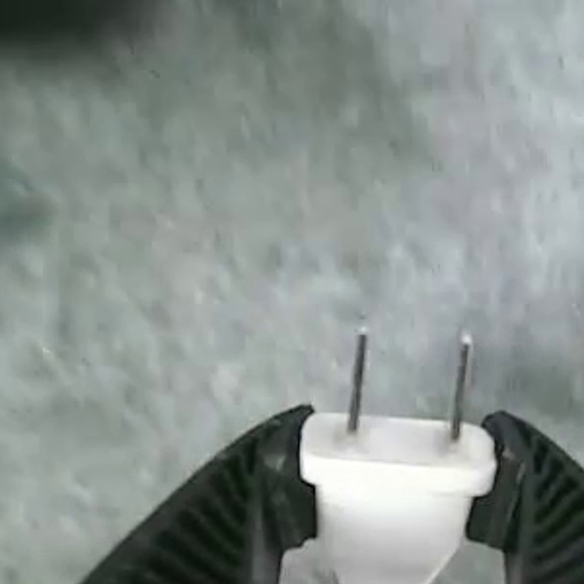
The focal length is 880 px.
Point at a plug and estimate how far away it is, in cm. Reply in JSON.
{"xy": [396, 479], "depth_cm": 11.6}
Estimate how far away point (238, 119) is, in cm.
19.3
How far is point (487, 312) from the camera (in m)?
0.216
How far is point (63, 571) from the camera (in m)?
0.194
